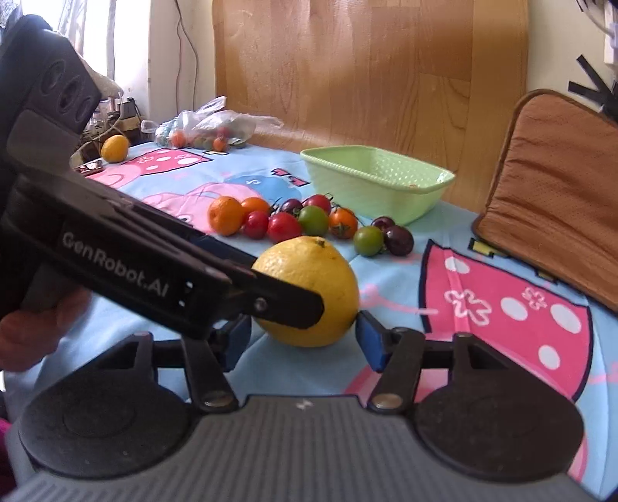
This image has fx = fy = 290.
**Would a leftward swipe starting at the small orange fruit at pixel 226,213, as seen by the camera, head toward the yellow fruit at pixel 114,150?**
Yes

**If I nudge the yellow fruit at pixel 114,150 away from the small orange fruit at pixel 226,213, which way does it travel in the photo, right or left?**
Left

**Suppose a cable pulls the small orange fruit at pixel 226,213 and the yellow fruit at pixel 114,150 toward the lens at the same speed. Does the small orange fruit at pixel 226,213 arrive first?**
Yes

